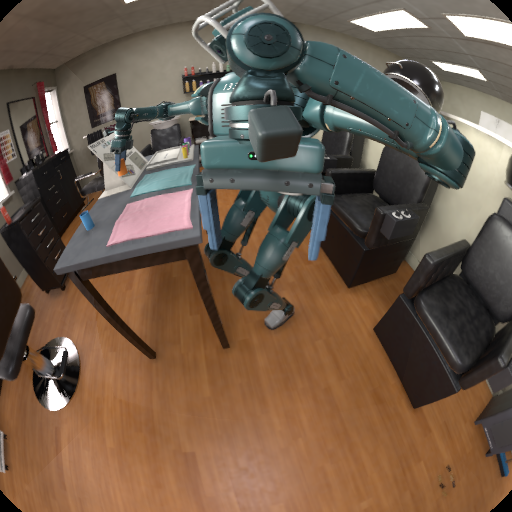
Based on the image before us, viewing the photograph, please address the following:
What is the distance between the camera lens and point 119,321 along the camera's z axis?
2.406 ft

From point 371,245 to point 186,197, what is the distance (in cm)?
97.3

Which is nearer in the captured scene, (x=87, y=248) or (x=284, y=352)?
(x=87, y=248)

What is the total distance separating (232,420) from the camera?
77.4cm

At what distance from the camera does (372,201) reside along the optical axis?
4.301 ft

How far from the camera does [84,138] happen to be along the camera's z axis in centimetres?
243.3

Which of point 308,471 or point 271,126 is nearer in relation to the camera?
point 271,126

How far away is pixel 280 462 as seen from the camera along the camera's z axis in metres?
0.607

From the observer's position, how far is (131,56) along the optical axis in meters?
1.800

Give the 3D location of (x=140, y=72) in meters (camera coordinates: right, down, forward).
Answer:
(-1.861, -2.956, 2.064)

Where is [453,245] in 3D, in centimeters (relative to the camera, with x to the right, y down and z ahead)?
(97.4, -5.2, 70.3)

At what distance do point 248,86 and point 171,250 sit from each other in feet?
1.683

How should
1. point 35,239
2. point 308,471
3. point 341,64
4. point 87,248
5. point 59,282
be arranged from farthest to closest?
point 59,282, point 35,239, point 308,471, point 87,248, point 341,64

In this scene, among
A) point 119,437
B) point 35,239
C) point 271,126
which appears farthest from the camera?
point 35,239

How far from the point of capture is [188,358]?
101.4 cm

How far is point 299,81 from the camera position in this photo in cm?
13.1

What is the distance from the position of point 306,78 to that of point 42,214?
209.7 centimetres

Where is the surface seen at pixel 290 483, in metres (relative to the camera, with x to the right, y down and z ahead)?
(0.153, 1.010, 0.519)

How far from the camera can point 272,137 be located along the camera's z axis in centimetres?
9.0

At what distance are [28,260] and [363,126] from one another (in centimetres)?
221.5

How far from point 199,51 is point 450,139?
3862 mm

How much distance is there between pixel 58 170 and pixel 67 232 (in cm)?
91.2

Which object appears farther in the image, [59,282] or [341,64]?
[59,282]
